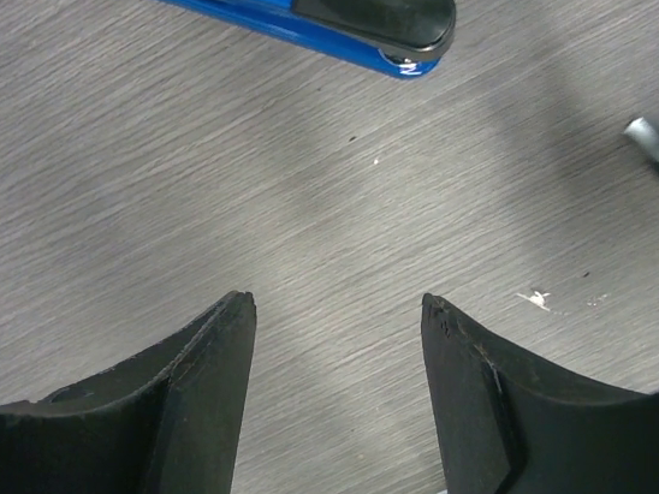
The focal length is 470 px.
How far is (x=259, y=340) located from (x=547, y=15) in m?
0.234

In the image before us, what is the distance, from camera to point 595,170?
0.825 feet

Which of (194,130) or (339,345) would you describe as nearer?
(194,130)

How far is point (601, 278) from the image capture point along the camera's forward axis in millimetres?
269

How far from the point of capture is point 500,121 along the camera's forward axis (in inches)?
9.64

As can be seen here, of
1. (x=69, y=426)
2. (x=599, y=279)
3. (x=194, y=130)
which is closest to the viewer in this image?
(x=69, y=426)

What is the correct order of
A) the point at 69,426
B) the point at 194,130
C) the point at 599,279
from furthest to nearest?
1. the point at 599,279
2. the point at 194,130
3. the point at 69,426

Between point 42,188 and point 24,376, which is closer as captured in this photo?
point 42,188

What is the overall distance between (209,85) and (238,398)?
17.0cm

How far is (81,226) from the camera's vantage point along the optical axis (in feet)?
0.855

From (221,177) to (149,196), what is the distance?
0.133 ft

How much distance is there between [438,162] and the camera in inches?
9.88

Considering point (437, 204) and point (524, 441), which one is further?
point (437, 204)

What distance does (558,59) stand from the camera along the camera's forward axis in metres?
0.236

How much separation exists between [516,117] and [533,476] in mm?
218

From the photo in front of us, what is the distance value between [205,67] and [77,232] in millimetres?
114

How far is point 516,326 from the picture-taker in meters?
0.277

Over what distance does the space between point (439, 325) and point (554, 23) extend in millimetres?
192

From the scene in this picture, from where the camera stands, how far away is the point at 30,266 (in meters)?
0.267

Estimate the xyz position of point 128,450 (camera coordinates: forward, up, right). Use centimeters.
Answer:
(6.4, -2.7, -2.7)

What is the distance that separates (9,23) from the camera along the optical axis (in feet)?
0.763

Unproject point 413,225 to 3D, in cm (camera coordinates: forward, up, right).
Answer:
(26.0, 1.2, 4.6)

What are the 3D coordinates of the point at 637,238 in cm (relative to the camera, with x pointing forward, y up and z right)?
(26.2, 0.5, 17.7)
